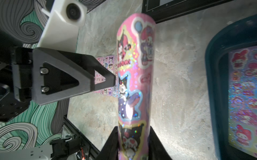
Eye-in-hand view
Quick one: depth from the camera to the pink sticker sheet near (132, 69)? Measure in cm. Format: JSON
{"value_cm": 6.3}
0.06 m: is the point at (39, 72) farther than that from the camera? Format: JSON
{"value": true}
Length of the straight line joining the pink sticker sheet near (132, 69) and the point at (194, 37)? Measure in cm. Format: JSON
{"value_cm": 24.0}
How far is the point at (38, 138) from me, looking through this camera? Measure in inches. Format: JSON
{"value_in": 23.8}
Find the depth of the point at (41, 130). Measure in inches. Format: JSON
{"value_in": 24.1}
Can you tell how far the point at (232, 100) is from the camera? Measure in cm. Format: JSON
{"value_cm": 17.3}
